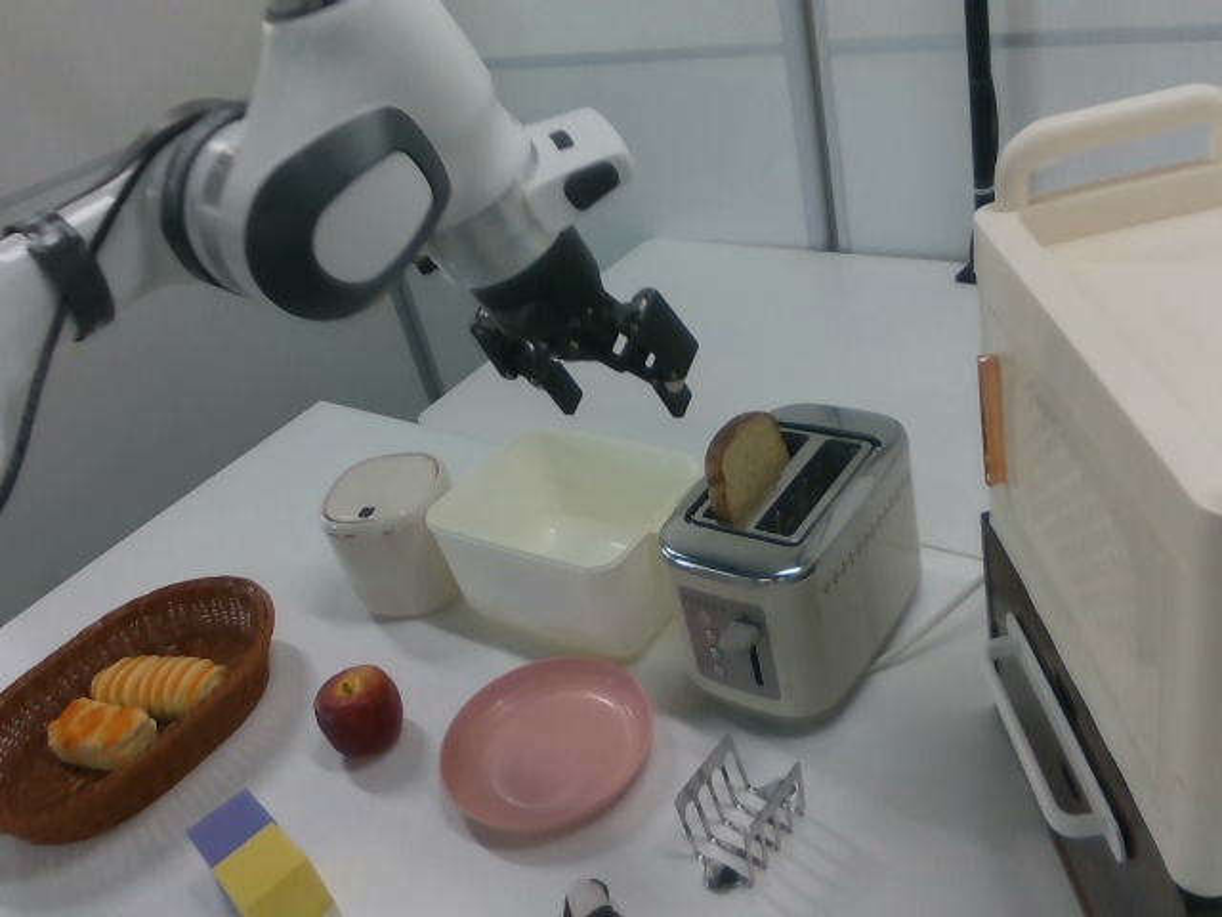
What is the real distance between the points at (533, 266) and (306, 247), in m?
0.16
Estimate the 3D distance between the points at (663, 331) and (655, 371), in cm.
3.5
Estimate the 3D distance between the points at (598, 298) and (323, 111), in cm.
21.5
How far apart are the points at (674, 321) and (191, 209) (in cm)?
29.0
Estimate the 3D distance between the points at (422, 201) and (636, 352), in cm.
20.5
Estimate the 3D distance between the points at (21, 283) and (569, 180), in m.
0.29
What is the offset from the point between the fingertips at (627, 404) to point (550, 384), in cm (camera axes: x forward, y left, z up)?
-0.2, 5.3, 1.3
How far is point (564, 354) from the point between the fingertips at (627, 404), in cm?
7.1
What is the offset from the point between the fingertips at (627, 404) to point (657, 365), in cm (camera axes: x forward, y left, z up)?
-6.6, -1.9, 2.2
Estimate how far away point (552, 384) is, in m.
0.81
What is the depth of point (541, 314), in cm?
69.5
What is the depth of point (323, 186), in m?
0.55
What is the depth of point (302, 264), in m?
0.56
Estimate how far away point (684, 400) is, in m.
0.77
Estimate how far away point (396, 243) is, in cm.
58.0
